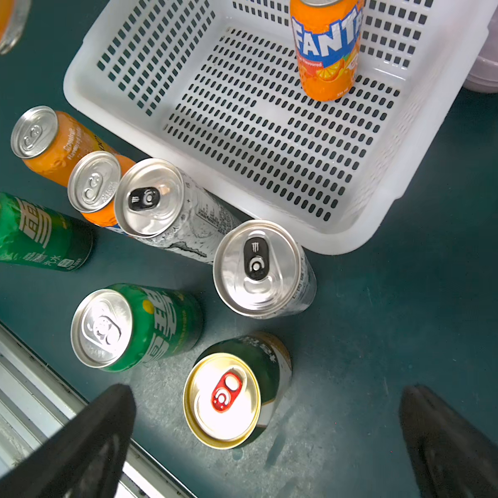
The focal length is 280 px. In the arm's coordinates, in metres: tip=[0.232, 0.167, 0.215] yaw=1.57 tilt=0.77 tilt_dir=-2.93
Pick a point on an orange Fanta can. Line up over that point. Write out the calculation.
Orange Fanta can: pixel (326, 21)
Where the gripper would land: (301, 356)
Gap right in the picture ≈ 0.038 m
Gap up in the picture ≈ 0.258 m
Picture right, in the arm's axes = (cos(yaw), sin(yaw)) = (cos(1.57), sin(1.57)) = (0.001, 1.000)
Picture up, in the arm's axes = (-sin(yaw), cos(yaw)) = (-1.000, 0.001)
Move = gap right × picture right + gap up × picture up = 0.038 × (0.001, 1.000) + 0.258 × (-1.000, 0.001) = (-0.258, 0.038) m
New position = tip + move = (0.232, 0.167) + (-0.258, 0.038) = (-0.026, 0.205) m
Distance to move = √((-0.258)² + 0.038²) = 0.261 m
Already lined up (within 0.02 m)? 0.261 ≥ 0.02, so no
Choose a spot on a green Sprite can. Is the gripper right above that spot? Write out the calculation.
Green Sprite can: pixel (133, 324)
Where the gripper would land: (301, 356)
Gap right in the picture ≈ -0.118 m
Gap up in the picture ≈ 0.026 m
Picture right, in the arm's axes = (cos(yaw), sin(yaw)) = (cos(1.57), sin(1.57)) = (0.001, 1.000)
Picture up, in the arm's axes = (-sin(yaw), cos(yaw)) = (-1.000, 0.001)
Move = gap right × picture right + gap up × picture up = -0.118 × (0.001, 1.000) + 0.026 × (-1.000, 0.001) = (-0.026, -0.118) m
New position = tip + move = (0.232, 0.167) + (-0.026, -0.118) = (0.206, 0.049) m
Distance to move = √((-0.026)² + (-0.118)²) = 0.121 m
Lined up (within 0.02 m)? 0.121 ≥ 0.02, so no
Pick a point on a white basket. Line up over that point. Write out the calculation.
White basket: pixel (182, 73)
Where the gripper would land: (301, 356)
Gap right in the picture ≈ -0.144 m
Gap up in the picture ≈ 0.332 m
Picture right, in the arm's axes = (cos(yaw), sin(yaw)) = (cos(1.57), sin(1.57)) = (0.001, 1.000)
Picture up, in the arm's axes = (-sin(yaw), cos(yaw)) = (-1.000, 0.001)
Move = gap right × picture right + gap up × picture up = -0.144 × (0.001, 1.000) + 0.332 × (-1.000, 0.001) = (-0.332, -0.144) m
New position = tip + move = (0.232, 0.167) + (-0.332, -0.144) = (-0.100, 0.023) m
Distance to move = √((-0.332)² + (-0.144)²) = 0.362 m
Already lined up (within 0.02 m)? 0.362 ≥ 0.02, so no
